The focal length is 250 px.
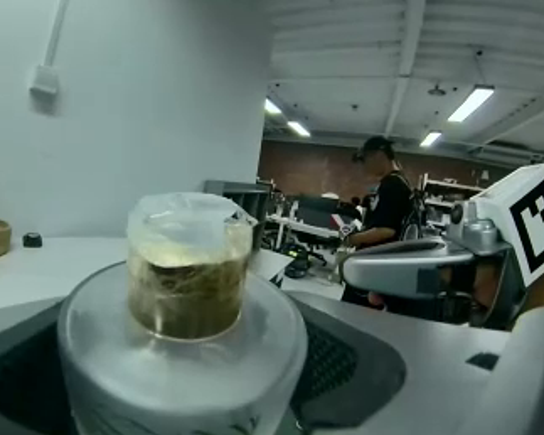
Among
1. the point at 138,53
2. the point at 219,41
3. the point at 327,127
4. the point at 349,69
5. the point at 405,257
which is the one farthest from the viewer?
the point at 327,127

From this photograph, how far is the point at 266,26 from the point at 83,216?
2348 mm

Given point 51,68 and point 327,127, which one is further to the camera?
point 327,127

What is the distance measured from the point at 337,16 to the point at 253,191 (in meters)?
1.719

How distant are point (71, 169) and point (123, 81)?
0.460 m

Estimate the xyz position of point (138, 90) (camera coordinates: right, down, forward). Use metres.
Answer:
(-0.579, -0.584, 0.953)

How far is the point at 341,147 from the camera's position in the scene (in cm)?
580.5

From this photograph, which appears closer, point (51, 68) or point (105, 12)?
point (51, 68)

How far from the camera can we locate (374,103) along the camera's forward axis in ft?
13.112

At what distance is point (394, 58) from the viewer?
252.7 cm

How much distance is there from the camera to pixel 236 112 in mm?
1833

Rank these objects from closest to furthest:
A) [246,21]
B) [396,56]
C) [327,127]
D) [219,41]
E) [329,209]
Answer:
1. [219,41]
2. [246,21]
3. [396,56]
4. [329,209]
5. [327,127]

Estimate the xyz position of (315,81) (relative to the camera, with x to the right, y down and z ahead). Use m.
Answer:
(0.717, -1.866, 3.442)

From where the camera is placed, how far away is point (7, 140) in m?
0.488

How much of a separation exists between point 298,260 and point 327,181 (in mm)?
2570

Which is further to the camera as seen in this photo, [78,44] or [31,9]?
[78,44]

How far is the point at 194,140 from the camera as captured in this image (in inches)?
56.49

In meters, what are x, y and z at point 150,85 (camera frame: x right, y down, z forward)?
(-0.547, -0.636, 1.009)

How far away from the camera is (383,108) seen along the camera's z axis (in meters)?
4.178

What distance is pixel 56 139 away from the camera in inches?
25.76

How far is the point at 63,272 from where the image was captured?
564 mm

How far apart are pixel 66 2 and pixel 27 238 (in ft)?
2.969

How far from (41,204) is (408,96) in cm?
427.9
